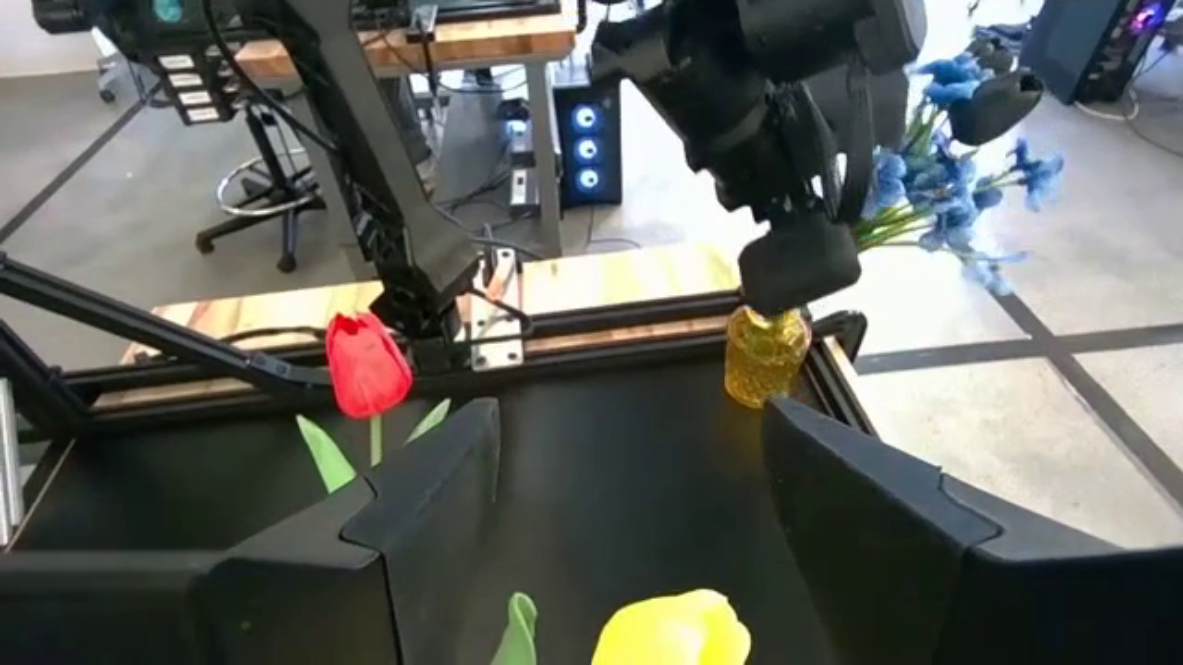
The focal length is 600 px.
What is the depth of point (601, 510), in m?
0.495
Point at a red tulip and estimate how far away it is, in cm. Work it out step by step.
Pixel: (366, 362)
Opposite edges: (359, 316), (378, 414)
Span in the image = √((378 − 359)² + (414 − 316)²) = 100 px
Physical span ≈ 4.3 cm
Depth = focal length × physical span ÷ span in the image = 600 × 4.3 ÷ 100 = 25.8 cm
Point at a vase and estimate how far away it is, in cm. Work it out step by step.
Pixel: (766, 340)
Opposite edges: (725, 355), (802, 361)
Span in the image = √((802 − 725)² + (361 − 355)²) = 77 px
Physical span ≈ 6.6 cm
Depth = focal length × physical span ÷ span in the image = 600 × 6.6 ÷ 77 = 51.4 cm
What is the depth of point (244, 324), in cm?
67.8
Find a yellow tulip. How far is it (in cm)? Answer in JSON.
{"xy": [684, 628], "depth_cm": 15.2}
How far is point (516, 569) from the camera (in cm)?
46.1
